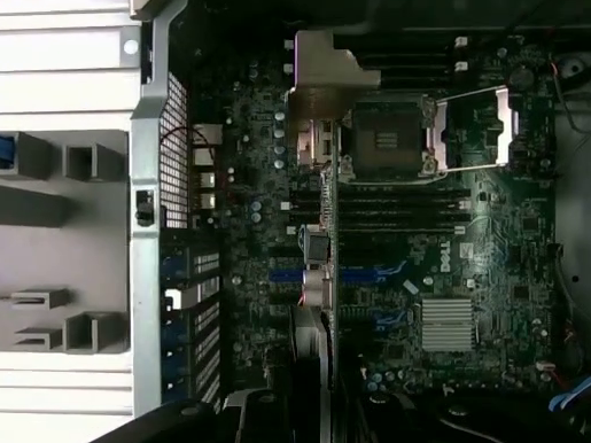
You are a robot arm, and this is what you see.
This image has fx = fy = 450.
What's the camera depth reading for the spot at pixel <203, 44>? 338 mm
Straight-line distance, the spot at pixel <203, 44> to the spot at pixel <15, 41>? 226 mm
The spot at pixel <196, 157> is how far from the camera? 372 mm
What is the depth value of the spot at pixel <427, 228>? 389 mm
